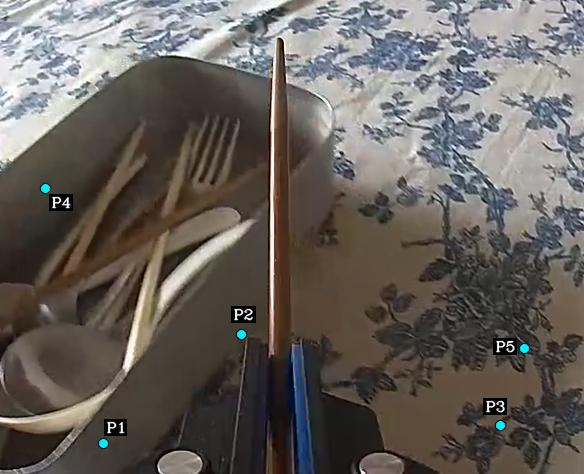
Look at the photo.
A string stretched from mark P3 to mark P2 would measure 0.112 m.
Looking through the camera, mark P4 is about 0.252 m away.
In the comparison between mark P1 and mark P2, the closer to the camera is mark P1.
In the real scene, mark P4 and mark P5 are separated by 0.233 m, point to point.
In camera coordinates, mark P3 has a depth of 0.196 m.
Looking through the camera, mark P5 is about 0.218 m away.
